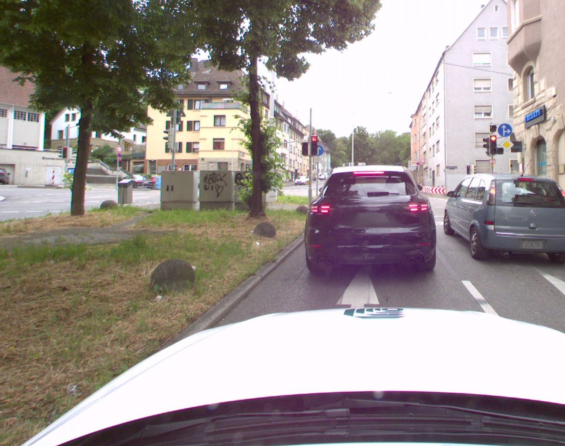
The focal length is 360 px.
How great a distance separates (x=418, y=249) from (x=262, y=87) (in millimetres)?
6963

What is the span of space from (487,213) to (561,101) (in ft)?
30.5

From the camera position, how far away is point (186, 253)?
6442mm

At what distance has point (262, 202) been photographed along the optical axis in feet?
35.2

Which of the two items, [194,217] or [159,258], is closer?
[159,258]

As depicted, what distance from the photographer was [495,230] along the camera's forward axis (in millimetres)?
5616

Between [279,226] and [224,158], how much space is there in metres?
41.2

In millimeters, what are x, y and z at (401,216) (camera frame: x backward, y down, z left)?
(-4814, -73, -1638)

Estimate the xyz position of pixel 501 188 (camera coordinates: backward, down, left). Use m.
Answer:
(-5.68, -0.55, -3.80)

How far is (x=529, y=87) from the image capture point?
547 inches

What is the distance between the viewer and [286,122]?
6860 centimetres

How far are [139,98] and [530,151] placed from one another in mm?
14853

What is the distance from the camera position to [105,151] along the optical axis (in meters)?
68.1

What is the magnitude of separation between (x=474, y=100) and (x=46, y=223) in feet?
112

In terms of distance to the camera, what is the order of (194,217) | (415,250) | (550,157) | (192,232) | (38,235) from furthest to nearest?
(550,157) → (194,217) → (38,235) → (192,232) → (415,250)

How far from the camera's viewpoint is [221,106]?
49029 mm

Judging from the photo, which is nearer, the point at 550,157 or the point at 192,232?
the point at 192,232

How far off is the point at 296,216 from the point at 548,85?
10984 mm

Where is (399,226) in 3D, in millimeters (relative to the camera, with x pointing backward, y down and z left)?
(-4805, 69, -1592)

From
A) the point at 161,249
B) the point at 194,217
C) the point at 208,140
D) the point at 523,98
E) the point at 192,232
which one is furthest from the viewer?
the point at 208,140

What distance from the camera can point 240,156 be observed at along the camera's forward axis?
49.0 meters

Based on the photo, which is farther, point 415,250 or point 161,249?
point 161,249

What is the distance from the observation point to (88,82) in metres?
10.5
